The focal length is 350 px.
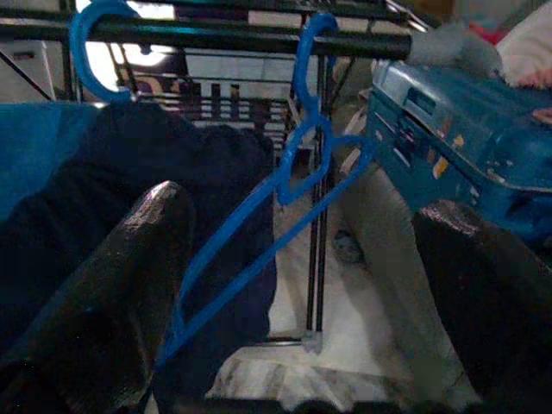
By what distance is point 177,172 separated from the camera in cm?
23.7

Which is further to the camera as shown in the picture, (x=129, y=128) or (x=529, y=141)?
(x=529, y=141)

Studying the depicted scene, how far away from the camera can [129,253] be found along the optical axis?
68mm

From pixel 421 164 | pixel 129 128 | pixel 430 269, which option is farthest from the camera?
pixel 421 164

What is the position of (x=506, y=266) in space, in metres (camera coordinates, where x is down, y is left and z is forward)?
(0.013, -0.046, 0.068)

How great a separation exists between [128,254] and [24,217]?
0.534 ft

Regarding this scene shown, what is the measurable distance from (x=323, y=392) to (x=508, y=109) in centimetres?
76.1

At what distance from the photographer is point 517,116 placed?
602mm

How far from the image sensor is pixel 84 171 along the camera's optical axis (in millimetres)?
208

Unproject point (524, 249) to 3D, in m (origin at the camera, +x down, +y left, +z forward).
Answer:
(0.010, -0.053, 0.073)

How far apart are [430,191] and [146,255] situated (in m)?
0.79

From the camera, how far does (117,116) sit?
224 millimetres

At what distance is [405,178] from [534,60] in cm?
35.7

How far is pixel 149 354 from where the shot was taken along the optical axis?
0.07 metres

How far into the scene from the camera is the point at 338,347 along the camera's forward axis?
99.0cm

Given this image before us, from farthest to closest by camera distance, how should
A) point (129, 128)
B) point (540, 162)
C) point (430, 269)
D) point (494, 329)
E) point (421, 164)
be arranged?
point (421, 164) → point (540, 162) → point (129, 128) → point (430, 269) → point (494, 329)

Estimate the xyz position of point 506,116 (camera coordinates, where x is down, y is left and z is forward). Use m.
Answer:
(-0.153, -0.415, 0.615)

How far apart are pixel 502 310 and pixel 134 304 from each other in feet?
0.23

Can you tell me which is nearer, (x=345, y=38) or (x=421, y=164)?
(x=345, y=38)

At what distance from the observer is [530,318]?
0.200ft

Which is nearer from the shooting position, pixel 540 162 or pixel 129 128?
pixel 129 128

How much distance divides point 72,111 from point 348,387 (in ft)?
2.90

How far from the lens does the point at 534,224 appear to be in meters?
0.58
